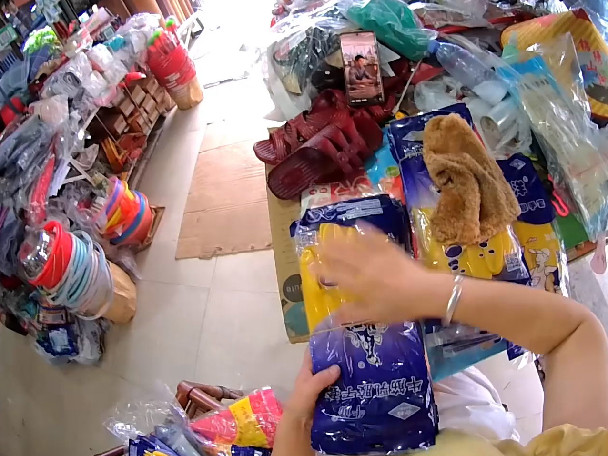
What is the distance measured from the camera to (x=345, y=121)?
494 millimetres

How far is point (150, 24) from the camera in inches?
63.40

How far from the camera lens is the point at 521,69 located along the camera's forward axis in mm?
401

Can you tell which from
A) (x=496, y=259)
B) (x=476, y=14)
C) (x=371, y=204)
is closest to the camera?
(x=496, y=259)

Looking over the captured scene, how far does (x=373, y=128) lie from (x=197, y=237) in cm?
128.0

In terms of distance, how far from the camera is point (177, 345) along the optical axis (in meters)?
1.193

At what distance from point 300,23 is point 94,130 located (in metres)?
1.866

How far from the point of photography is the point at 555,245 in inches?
13.62

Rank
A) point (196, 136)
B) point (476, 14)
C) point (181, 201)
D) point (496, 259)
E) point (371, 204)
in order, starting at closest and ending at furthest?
point (496, 259) < point (371, 204) < point (476, 14) < point (181, 201) < point (196, 136)

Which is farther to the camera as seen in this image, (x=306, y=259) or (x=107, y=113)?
(x=107, y=113)

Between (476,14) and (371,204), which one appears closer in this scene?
(371,204)

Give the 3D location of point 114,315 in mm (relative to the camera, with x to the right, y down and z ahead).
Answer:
(-1007, 476, 1271)

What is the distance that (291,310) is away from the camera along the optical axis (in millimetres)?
447

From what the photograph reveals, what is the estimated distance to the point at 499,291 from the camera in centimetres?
25.4

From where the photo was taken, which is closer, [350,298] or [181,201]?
[350,298]

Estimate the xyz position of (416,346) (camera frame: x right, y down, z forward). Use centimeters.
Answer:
(14.3, 15.4, 33.5)

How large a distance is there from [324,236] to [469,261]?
0.663 ft

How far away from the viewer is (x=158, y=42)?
1633mm

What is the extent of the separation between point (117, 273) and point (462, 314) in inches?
62.28

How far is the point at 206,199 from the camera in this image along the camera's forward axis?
1598 mm

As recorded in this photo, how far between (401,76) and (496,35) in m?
0.421

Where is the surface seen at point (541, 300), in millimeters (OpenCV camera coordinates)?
(263, 86, 240)

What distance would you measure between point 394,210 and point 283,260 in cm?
19.8
